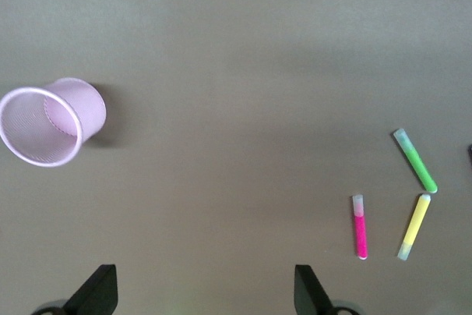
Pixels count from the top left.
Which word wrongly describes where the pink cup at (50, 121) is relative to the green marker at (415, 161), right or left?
right

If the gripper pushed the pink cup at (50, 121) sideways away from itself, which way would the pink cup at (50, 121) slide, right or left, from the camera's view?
left

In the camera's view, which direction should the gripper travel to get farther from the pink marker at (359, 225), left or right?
left

